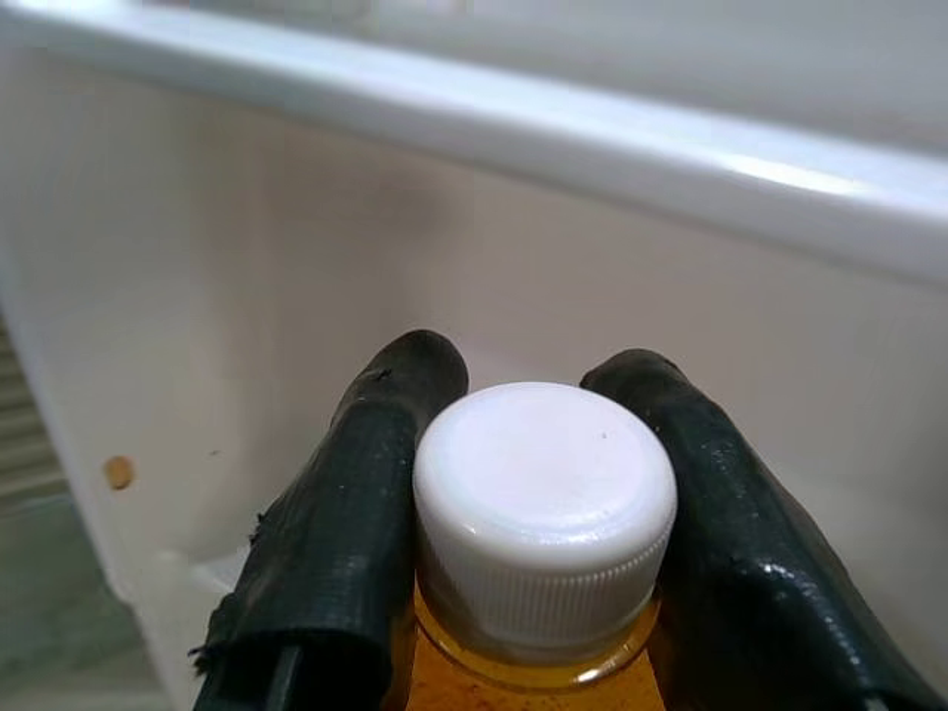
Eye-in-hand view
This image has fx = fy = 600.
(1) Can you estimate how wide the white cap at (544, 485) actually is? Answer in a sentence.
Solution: The span of the white cap at (544, 485) from edge to edge is 25 mm.
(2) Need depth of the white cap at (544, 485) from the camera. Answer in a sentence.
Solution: The white cap at (544, 485) sits 60 mm from the camera.
